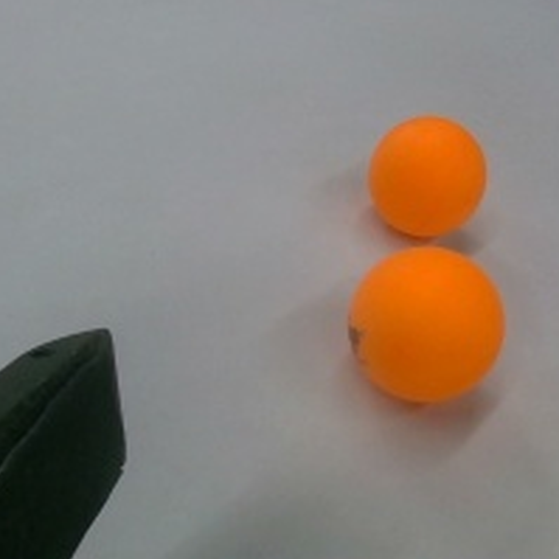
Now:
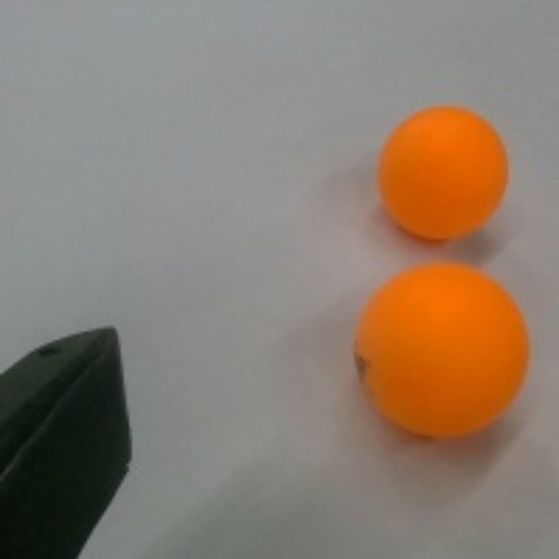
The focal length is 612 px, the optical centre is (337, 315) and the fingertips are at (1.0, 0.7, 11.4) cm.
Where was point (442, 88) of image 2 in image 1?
[427, 106]
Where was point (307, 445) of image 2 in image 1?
[304, 415]
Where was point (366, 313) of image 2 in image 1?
[359, 291]
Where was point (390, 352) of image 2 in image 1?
[381, 324]
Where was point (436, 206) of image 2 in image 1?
[422, 204]
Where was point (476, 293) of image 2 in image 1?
[459, 275]
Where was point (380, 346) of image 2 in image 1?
[372, 319]
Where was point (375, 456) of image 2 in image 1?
[367, 423]
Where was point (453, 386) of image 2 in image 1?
[438, 351]
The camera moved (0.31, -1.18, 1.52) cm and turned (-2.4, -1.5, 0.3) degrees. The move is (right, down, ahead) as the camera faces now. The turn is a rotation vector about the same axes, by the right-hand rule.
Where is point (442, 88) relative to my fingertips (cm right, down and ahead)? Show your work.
Match in image 1: (427, 106)
Lens distortion: small
Without the rotation = (427, 106) rotated by (2.4, 1.5, -0.3) degrees = (444, 75)
Shift in y = 75 - 88 = -13 px
Pixels from centre = 75 - 315 = -240 px
Depth = (focal length * move down - pixels from centre * move ahead) / shift = (612 * (-1.18) - (-240) * 1.52) / (-13) = (-722.16 - (-364.8)) / (-13) = -357.36 / (-13) = 27.5 cm
Right of the camera = (x - centre x) * depth / focal length = (442 - 337) * 27.5 / 612 = 4.7 cm
Down from the camera = (y - centre y) * depth / focal length = (88 - 315) * 27.5 / 612 = -10.2 cm
From the fingertips = (right, down, depth) - fingertips = (4.7, -10.2, 27.5) - (1.0, 0.7, 11.4) = (3.7, -10.9, 16.1) cm
If I closed now, would that point be between the fingertips? no
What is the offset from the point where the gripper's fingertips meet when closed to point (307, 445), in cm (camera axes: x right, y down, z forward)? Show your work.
Match in image 1: (304, 415)
Lens distortion: small
Without the rotation = (304, 415) rotated by (2.4, 1.5, -0.3) degrees = (321, 389)
Shift in y = 389 - 445 = -56 px
Pixels from centre = 389 - 315 = 74 px
Depth = (focal length * move down - pixels from centre * move ahead) / shift = (612 * (-1.18) - 74 * 1.52) / (-56) = (-722.16 - 112.48) / (-56) = -834.64 / (-56) = 14.9 cm
Right of the camera = (x - centre x) * depth / focal length = (307 - 337) * 14.9 / 612 = -0.7 cm
Down from the camera = (y - centre y) * depth / focal length = (445 - 315) * 14.9 / 612 = 3.2 cm
From the fingertips = (right, down, depth) - fingertips = (-0.7, 3.2, 14.9) - (1.0, 0.7, 11.4) = (-1.7, 2.5, 3.5) cm
If I closed now, would that point be between the fingertips? no
